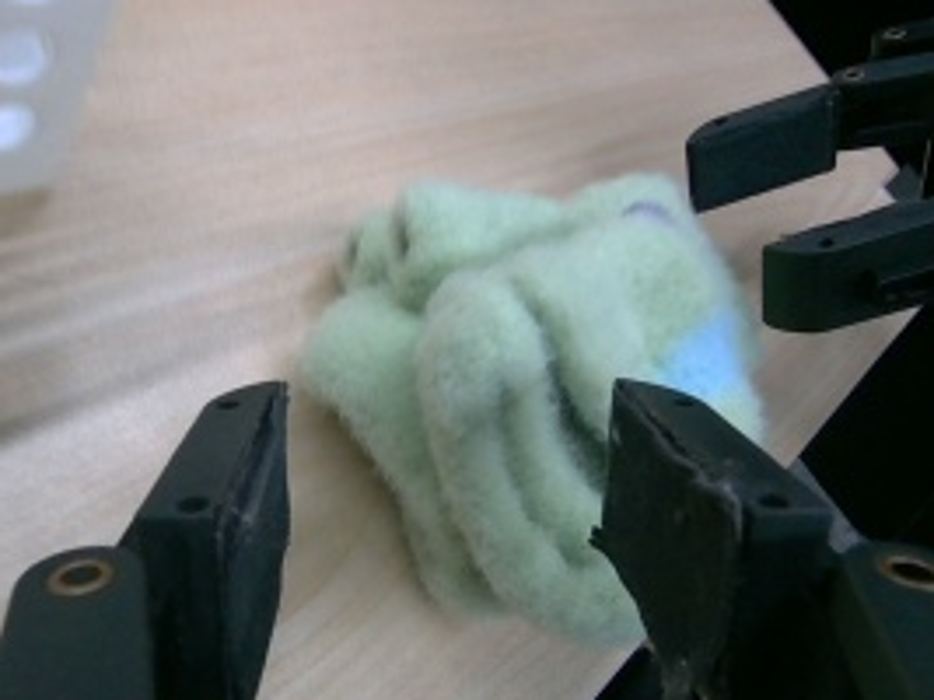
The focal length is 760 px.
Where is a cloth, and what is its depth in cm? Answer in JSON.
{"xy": [522, 299], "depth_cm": 13.2}
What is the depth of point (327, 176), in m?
0.182
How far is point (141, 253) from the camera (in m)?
0.147
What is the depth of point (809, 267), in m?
0.158
